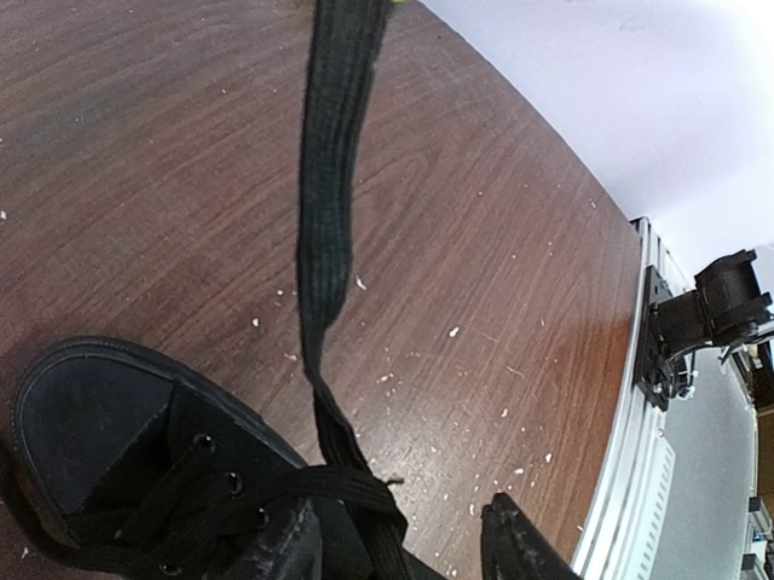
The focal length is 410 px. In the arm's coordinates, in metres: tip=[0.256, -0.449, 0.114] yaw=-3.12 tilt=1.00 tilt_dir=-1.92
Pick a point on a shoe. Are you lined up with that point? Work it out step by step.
Shoe: pixel (110, 423)
Spot straight below the gripper: (401, 513)
Gap right in the picture ≈ -0.081 m
Gap up in the picture ≈ 0.018 m
Picture right, in the arm's axes = (cos(yaw), sin(yaw)) = (cos(-3.12), sin(-3.12)) = (-1.000, -0.022)
Picture up, in the arm's axes = (-sin(yaw), cos(yaw)) = (0.022, -1.000)
Move = gap right · picture right + gap up · picture up = -0.081 · (-1.000, -0.022) + 0.018 · (0.022, -1.000) = (0.081, -0.016) m
Goal = tip + move = (0.256, -0.449) + (0.081, -0.016) = (0.337, -0.465) m
Distance to move = √(0.081² + (-0.016)²) = 0.083 m
Lined up (within 0.02 m)? 0.083 ≥ 0.02, so no
